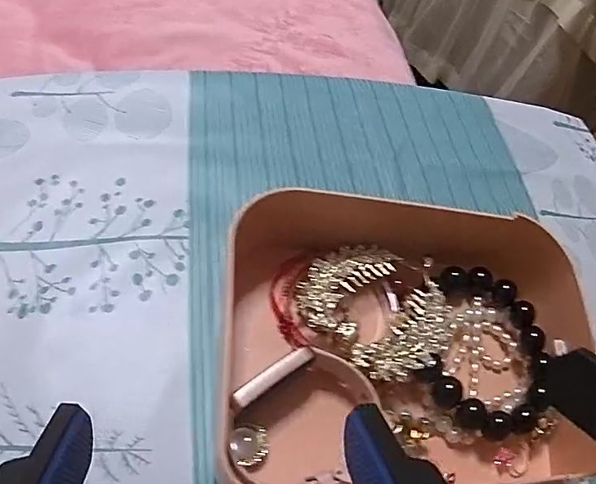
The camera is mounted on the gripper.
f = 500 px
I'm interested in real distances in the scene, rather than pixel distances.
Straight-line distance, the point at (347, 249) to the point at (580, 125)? 316 millimeters
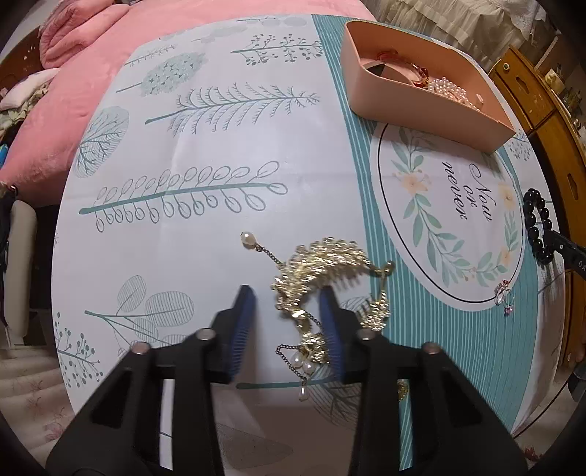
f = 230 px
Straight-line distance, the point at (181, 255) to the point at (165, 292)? 27 millimeters
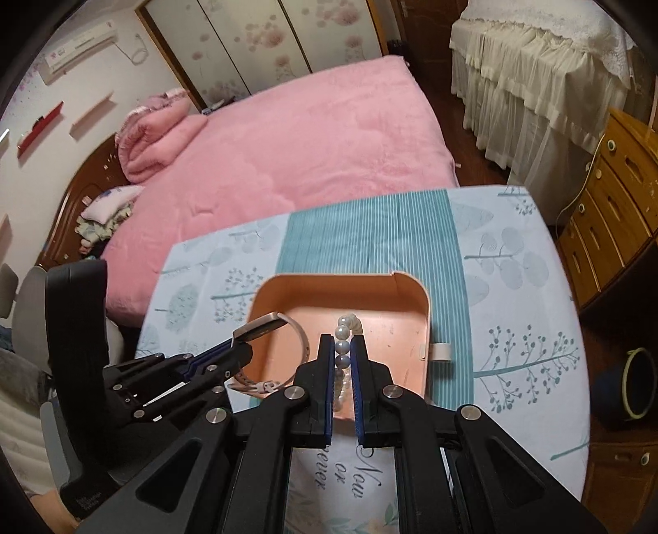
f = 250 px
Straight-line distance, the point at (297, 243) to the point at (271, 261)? 43 millimeters
